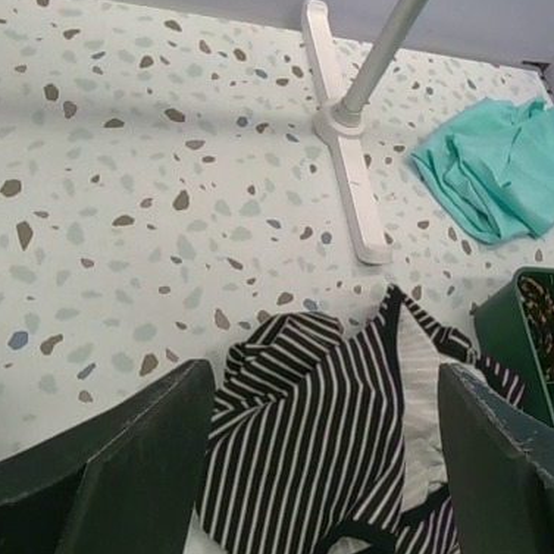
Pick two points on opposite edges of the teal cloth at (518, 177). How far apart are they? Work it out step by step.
Physical size ≈ 19.8 cm
Edges: (471, 107), (551, 227)
Apparent size = √((551 − 471)² + (227 − 107)²) = 144 px
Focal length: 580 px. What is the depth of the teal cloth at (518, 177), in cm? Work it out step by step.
Depth = focal length × physical size / apparent size = 580 × 19.8 / 144 = 79.8 cm
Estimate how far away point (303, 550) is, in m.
0.41
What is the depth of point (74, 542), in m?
0.07
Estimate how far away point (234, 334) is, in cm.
50.8
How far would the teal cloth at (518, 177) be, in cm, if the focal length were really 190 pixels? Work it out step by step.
Depth = focal length × physical size / apparent size = 190 × 19.8 / 144 = 26.1 cm
